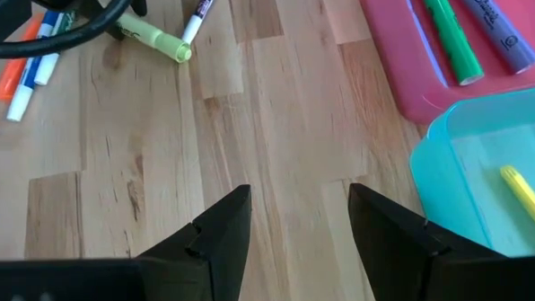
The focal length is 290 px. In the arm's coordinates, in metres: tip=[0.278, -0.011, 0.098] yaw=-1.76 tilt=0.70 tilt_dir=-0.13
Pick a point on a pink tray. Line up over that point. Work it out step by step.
Pink tray: at (526, 1)
Going straight down, the gripper lands at: (298, 220)
Offset right in the picture ≈ 0.217 m
Offset up in the picture ≈ 0.196 m
Picture right, in the arm's axes = (cos(yaw), sin(yaw)) = (cos(-1.76), sin(-1.76)) = (-0.188, -0.982)
Picture up, in the arm's axes = (-sin(yaw), cos(yaw)) = (0.982, -0.188)
Move = offset right × picture right + offset up × picture up = 0.217 × (-0.188, -0.982) + 0.196 × (0.982, -0.188) = (0.152, -0.250) m
Goal = tip + move = (0.278, -0.011) + (0.152, -0.250) = (0.430, -0.261) m
Distance to move = √(0.152² + (-0.250)²) = 0.293 m
Lined up before moving (within 0.02 m)? 0.293 ≥ 0.02, so no
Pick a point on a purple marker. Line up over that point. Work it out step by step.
Purple marker: at (514, 48)
Going straight down, the gripper lands at: (298, 220)
Offset right in the picture ≈ 0.181 m
Offset up in the picture ≈ 0.134 m
Picture right, in the arm's axes = (cos(yaw), sin(yaw)) = (cos(-1.76), sin(-1.76)) = (-0.188, -0.982)
Picture up, in the arm's axes = (-sin(yaw), cos(yaw)) = (0.982, -0.188)
Move = offset right × picture right + offset up × picture up = 0.181 × (-0.188, -0.982) + 0.134 × (0.982, -0.188) = (0.098, -0.203) m
Goal = tip + move = (0.278, -0.011) + (0.098, -0.203) = (0.376, -0.214) m
Distance to move = √(0.098² + (-0.203)²) = 0.225 m
Lined up before moving (within 0.02 m)? 0.225 ≥ 0.02, so no
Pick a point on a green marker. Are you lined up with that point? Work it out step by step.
Green marker: at (462, 58)
Going straight down, the gripper lands at: (298, 220)
Offset right in the picture ≈ 0.137 m
Offset up in the picture ≈ 0.125 m
Picture right, in the arm's axes = (cos(yaw), sin(yaw)) = (cos(-1.76), sin(-1.76)) = (-0.188, -0.982)
Picture up, in the arm's axes = (-sin(yaw), cos(yaw)) = (0.982, -0.188)
Move = offset right × picture right + offset up × picture up = 0.137 × (-0.188, -0.982) + 0.125 × (0.982, -0.188) = (0.097, -0.158) m
Goal = tip + move = (0.278, -0.011) + (0.097, -0.158) = (0.375, -0.169) m
Distance to move = √(0.097² + (-0.158)²) = 0.185 m
Lined up (within 0.02 m)? 0.185 ≥ 0.02, so no
